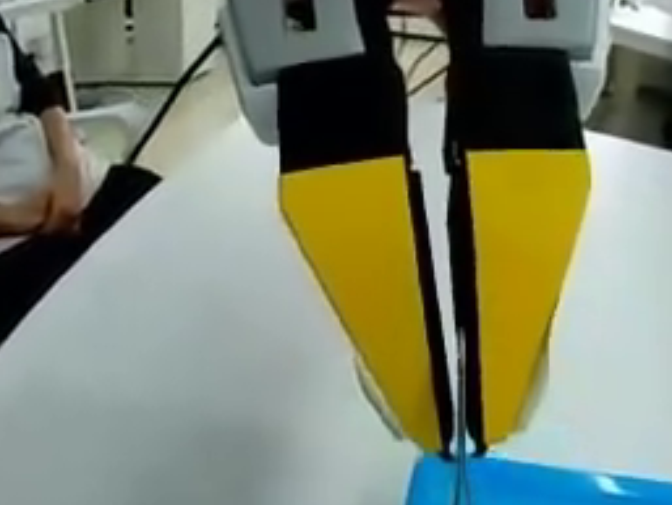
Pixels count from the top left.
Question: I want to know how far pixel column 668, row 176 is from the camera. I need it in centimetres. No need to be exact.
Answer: 52

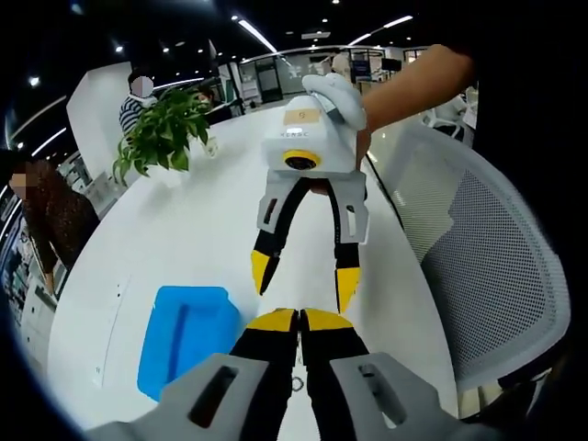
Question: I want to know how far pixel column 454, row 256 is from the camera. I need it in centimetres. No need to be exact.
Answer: 22

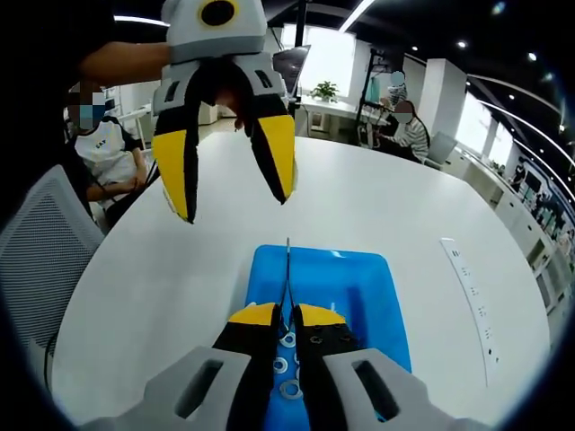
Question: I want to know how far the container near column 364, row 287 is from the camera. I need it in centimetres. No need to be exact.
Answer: 18

